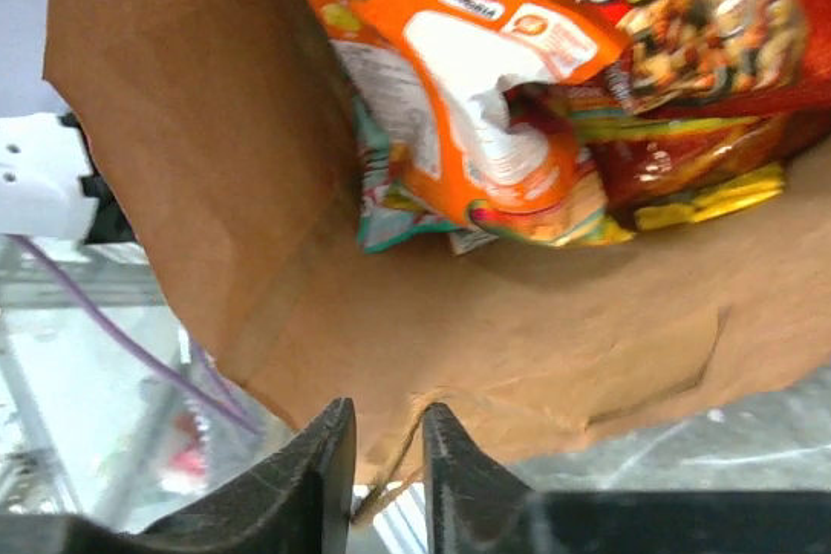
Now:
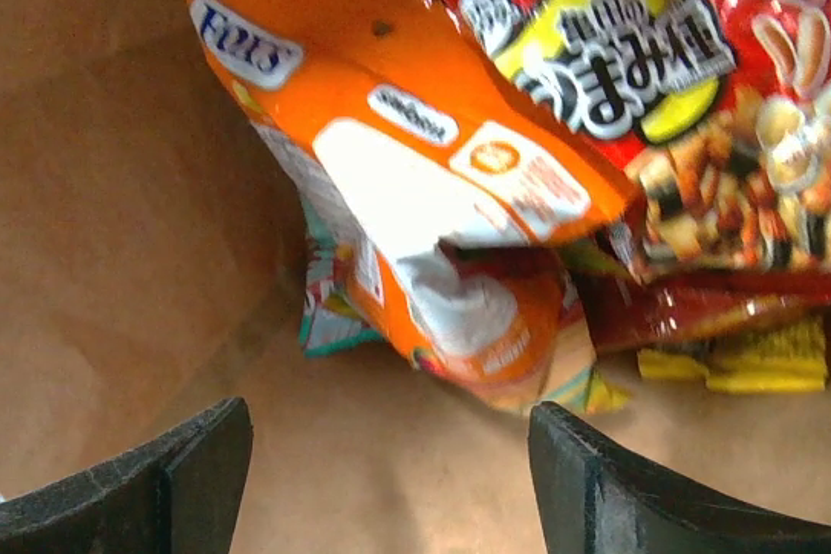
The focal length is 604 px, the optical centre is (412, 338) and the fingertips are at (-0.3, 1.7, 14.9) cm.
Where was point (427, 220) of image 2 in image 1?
[489, 67]
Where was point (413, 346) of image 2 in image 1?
[467, 202]
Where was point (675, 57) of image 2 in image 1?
out of view
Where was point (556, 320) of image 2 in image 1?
[574, 171]
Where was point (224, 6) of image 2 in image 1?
out of view
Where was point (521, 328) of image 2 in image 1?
[552, 164]
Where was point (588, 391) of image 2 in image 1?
[603, 224]
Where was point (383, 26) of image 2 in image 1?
out of view
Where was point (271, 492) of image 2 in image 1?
[353, 352]
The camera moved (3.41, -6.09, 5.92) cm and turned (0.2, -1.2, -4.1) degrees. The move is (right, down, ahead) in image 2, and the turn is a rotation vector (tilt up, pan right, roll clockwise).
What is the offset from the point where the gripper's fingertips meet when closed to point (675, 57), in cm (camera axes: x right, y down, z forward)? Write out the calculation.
In image 1: out of view, so can't triangulate
Estimated depth: about 13.0 cm
Right of the camera = (x - centre x) * depth / focal length = (675 - 412) * 13.0 / 604 = 5.7 cm
Down from the camera = (y - centre y) * depth / focal length = (57 - 338) * 13.0 / 604 = -6.0 cm
From the fingertips = (right, down, depth) - fingertips = (5.7, -6.0, 13.0) - (-0.3, 1.7, 14.9) = (6.0, -7.7, -1.9) cm
Between the fingers? no
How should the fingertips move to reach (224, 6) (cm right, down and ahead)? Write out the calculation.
In image 1: out of view, so can't triangulate
Estimated depth: about 15.2 cm
Right of the camera: about -4.8 cm
Down from the camera: about -8.5 cm
From the fingertips = (right, down, depth) - fingertips = (-4.8, -8.5, 15.2) - (-0.3, 1.7, 14.9) = (-4.5, -10.2, 0.3) cm
Between the fingers? no
